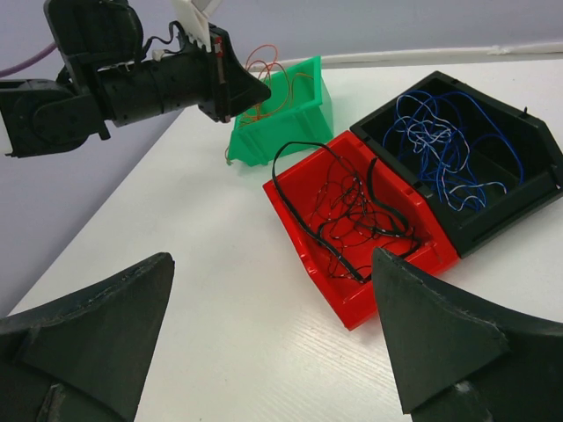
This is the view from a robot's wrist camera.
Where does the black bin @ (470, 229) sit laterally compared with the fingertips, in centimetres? right 17.1 centimetres
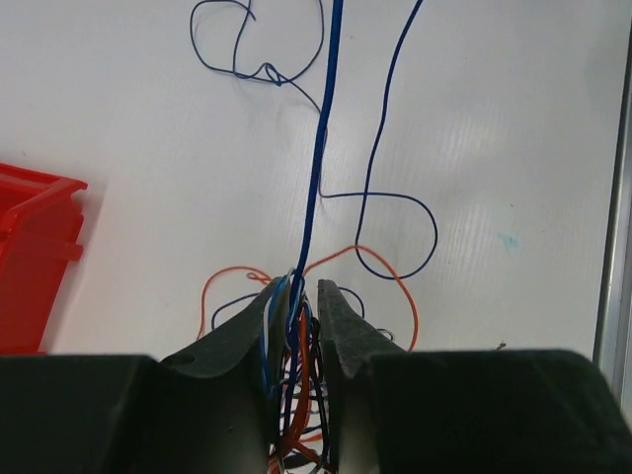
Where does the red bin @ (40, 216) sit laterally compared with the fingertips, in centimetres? left 19.3 centimetres
